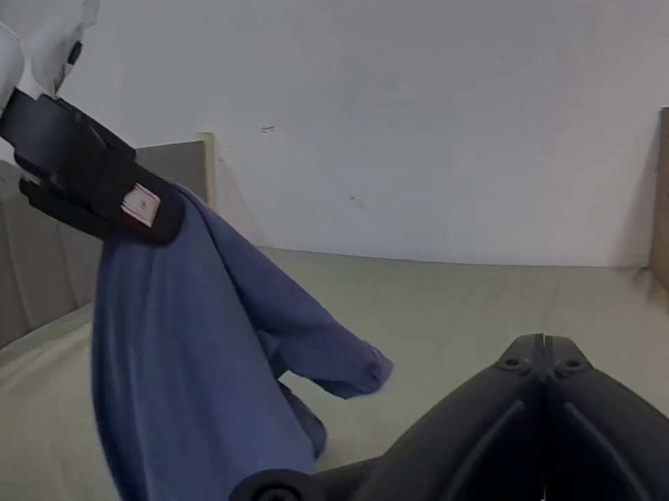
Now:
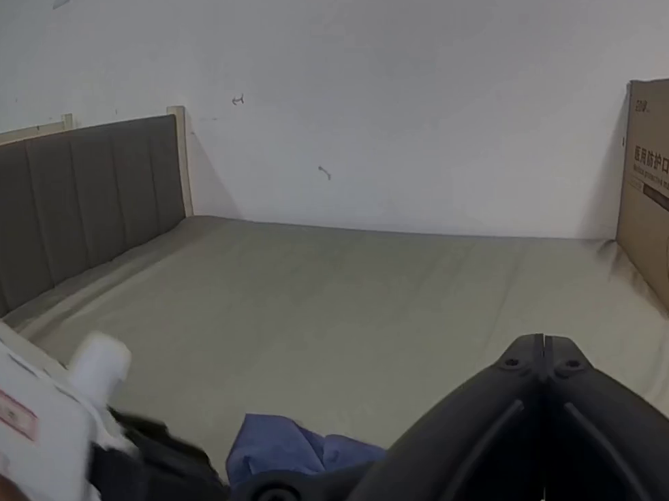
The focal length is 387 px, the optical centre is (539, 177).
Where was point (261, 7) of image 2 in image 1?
[291, 35]
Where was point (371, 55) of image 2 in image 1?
[403, 84]
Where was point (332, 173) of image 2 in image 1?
[363, 202]
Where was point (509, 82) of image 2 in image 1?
[542, 111]
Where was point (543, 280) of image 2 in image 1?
[580, 309]
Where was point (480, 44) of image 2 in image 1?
[512, 73]
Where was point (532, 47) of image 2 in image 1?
[563, 76]
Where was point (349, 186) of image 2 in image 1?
[380, 215]
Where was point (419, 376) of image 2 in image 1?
hidden
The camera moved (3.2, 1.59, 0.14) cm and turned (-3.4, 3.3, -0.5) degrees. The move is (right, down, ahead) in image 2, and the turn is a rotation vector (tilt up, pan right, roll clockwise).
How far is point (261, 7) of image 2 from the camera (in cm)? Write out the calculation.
In image 1: (291, 35)
Lens distortion: too large to triangulate
Depth by eye ~ 94.6 cm
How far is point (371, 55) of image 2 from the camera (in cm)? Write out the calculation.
In image 1: (403, 84)
Lens distortion: too large to triangulate
Depth by eye ~ 103.1 cm
